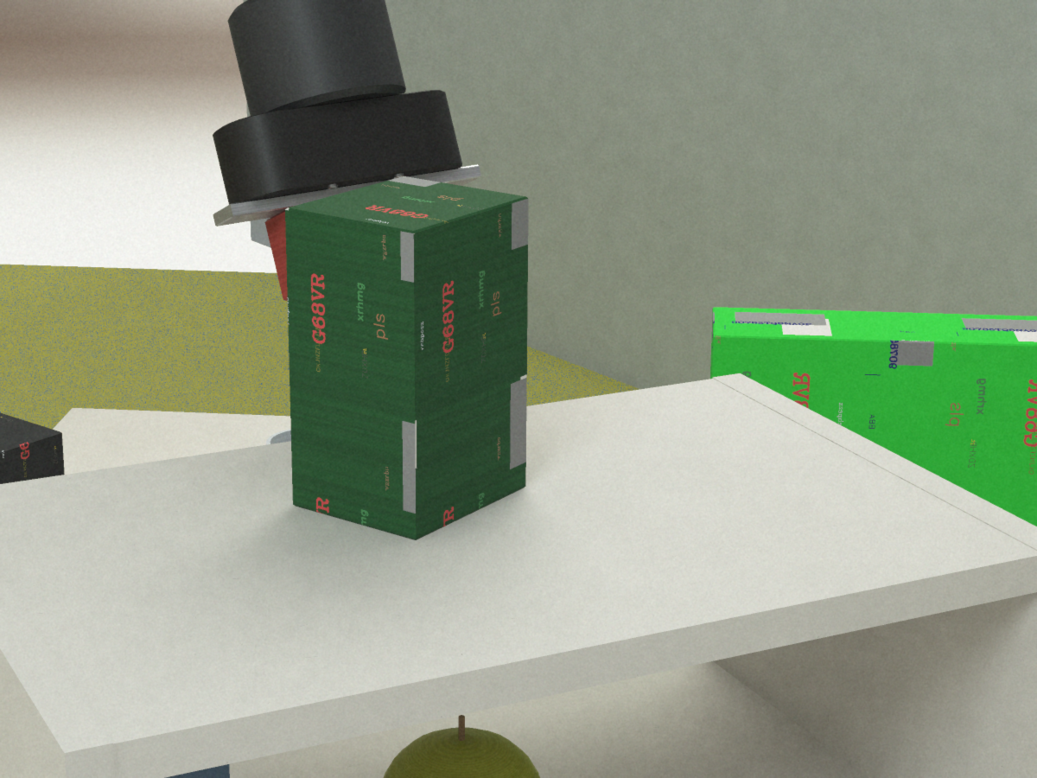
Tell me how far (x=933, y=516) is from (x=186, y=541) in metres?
0.300

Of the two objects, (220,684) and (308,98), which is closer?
(220,684)

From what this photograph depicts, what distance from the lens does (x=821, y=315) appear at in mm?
1183

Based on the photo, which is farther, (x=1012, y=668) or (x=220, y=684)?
(x=1012, y=668)

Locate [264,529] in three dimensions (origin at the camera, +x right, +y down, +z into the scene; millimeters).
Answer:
(-101, 56, 854)

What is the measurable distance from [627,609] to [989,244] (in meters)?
3.483

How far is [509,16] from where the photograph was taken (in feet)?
17.093

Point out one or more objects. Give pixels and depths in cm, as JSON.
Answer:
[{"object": "box", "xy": [407, 353], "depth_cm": 82.1}]

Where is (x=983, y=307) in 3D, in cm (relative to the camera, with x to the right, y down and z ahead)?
(90.4, -15.9, 417.8)

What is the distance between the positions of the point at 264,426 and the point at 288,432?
263mm

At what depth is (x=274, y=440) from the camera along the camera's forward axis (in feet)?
5.416

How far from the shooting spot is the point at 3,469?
124.9cm

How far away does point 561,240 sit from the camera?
520.8 centimetres

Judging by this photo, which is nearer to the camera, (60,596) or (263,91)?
(60,596)

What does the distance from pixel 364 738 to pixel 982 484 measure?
37.6 cm

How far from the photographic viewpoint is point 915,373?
1143 millimetres

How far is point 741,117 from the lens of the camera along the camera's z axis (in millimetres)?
4623

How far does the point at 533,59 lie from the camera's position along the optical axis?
16.944 ft
